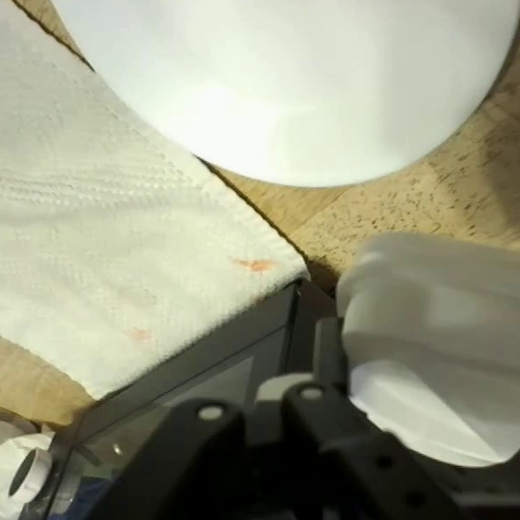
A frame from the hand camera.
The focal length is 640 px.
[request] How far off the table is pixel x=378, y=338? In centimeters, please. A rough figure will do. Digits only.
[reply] 15
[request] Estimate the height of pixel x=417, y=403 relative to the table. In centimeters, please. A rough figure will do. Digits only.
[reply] 16
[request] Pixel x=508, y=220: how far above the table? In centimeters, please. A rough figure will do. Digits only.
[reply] 0
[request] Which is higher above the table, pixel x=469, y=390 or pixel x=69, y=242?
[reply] pixel x=469, y=390
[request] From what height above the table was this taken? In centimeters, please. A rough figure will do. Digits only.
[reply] 23
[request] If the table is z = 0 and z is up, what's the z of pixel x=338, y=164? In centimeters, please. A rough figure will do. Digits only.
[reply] 3
